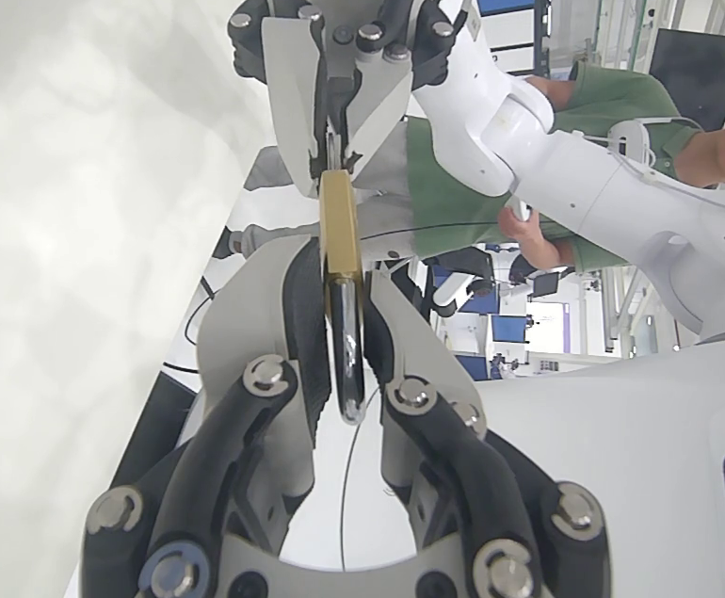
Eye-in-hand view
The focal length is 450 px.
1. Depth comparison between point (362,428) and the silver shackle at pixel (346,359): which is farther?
Point (362,428)
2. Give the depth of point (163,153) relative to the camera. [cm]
38.4 centimetres
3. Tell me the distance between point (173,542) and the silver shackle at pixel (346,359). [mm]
55 millimetres
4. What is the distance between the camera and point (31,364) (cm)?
28.8 centimetres
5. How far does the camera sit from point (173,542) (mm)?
63 millimetres
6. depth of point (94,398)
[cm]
34.0 centimetres
